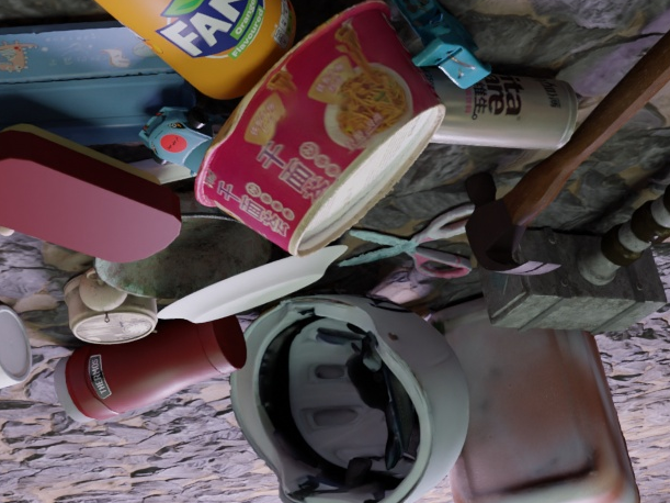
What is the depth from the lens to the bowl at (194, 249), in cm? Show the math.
Edge pixels: (103, 280), (241, 223)
True size parallel to the image plane ≈ 13.2 cm
Size in the image = √((241 - 103)² + (280 - 223)²) = 149 px
Focal length ≈ 1010 px
Depth = focal length · true size / size in the image = 1010 · 13.2 / 149 = 89.5 cm
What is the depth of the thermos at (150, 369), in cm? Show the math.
Edge pixels: (57, 394), (243, 337)
True size parallel to the image plane ≈ 21.2 cm
Size in the image = √((243 - 57)² + (394 - 337)²) = 195 px
Depth = focal length · true size / size in the image = 1010 · 21.2 / 195 = 109.8 cm
